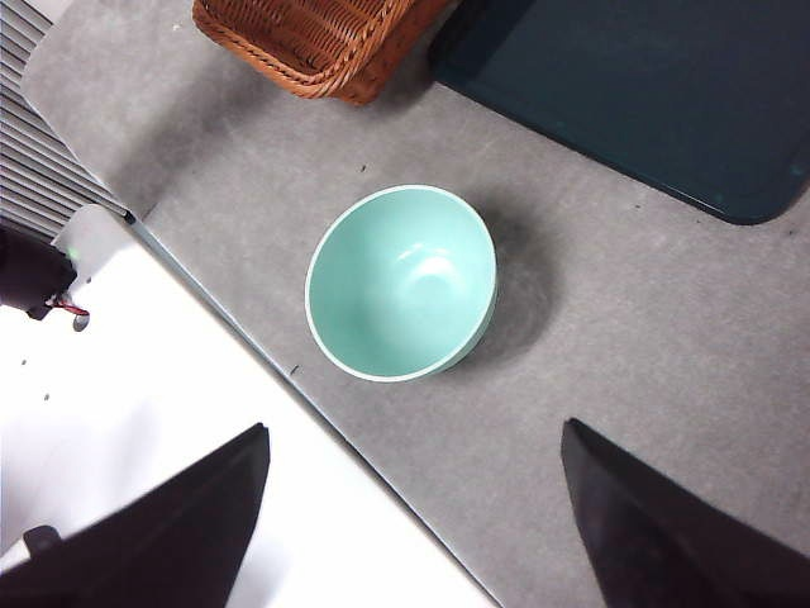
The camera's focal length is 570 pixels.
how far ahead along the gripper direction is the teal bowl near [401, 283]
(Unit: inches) 10.2 in
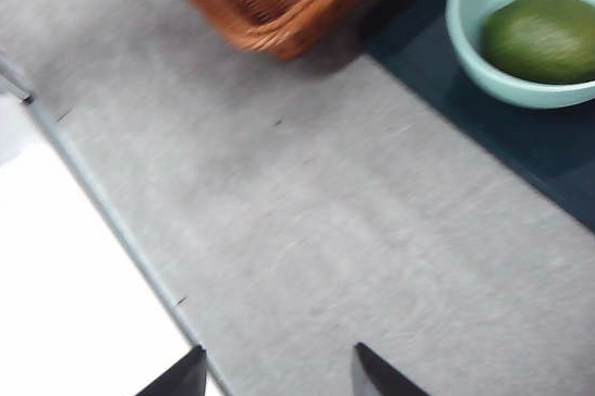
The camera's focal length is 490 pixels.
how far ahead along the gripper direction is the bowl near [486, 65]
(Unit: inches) 8.1 in
